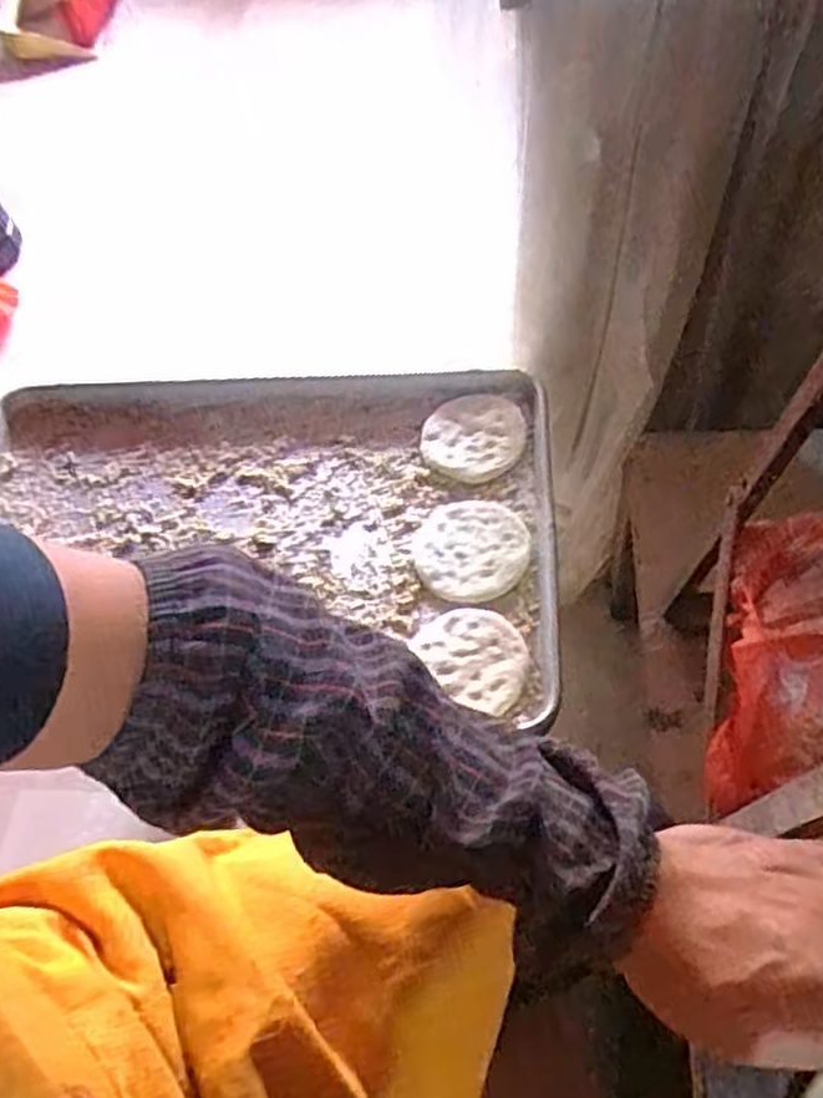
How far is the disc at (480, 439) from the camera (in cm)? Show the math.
Opposite edges: (419, 441), (527, 440)
Physical size: about 11.3 cm
Size in pixels = sqrt((527 - 419)^2 + (441 - 440)^2) = 108 px
Focal length: about 800 px
Distance = focal length * physical size / size in pixels = 800 * 11.3 / 108 = 83.7 cm
